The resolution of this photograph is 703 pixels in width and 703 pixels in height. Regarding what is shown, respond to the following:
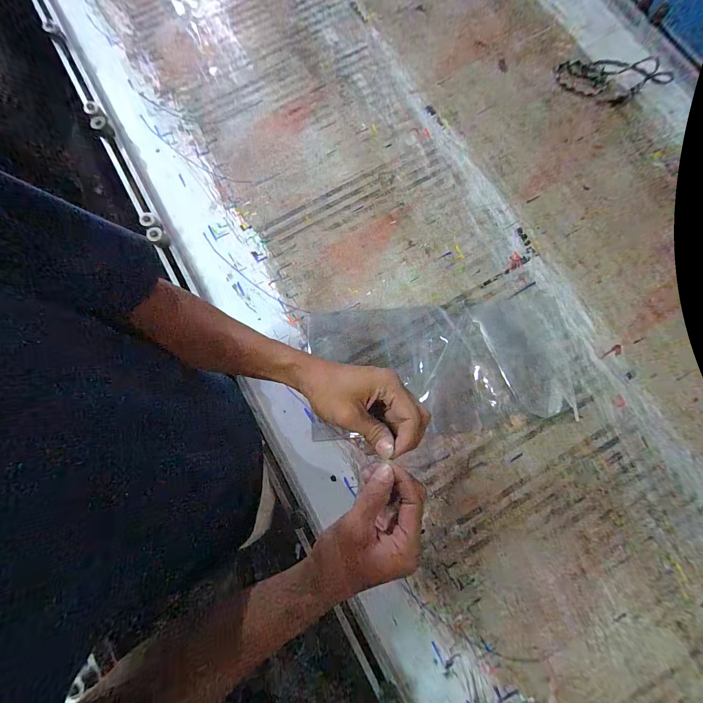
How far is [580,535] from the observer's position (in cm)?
54.6

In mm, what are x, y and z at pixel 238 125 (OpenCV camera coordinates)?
(-255, -511, 712)

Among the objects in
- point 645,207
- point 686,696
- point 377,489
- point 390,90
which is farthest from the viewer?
point 390,90

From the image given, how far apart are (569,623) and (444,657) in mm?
214

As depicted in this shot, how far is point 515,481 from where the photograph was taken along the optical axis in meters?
0.564

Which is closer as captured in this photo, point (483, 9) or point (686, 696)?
point (686, 696)

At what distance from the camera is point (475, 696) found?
501mm

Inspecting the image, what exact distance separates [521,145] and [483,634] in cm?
94.8

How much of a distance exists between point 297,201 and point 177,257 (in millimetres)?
275

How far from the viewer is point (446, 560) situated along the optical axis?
0.542 m

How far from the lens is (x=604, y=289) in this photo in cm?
62.4

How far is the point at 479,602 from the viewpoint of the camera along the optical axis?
1.737 feet

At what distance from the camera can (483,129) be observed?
0.701 metres

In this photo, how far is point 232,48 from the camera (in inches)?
29.30

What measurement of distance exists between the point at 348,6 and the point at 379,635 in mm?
1339

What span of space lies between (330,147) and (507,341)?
567 mm

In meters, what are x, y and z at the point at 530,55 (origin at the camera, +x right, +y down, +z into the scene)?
(0.414, -0.683, 0.726)

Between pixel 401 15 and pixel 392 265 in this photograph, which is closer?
pixel 392 265

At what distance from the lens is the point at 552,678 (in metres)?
0.503

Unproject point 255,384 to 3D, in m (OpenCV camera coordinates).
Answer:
(-0.181, 0.063, 0.592)

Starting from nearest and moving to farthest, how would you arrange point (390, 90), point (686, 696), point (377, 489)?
point (377, 489) → point (686, 696) → point (390, 90)

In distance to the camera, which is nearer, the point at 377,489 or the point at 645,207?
the point at 377,489

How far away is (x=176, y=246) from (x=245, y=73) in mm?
455
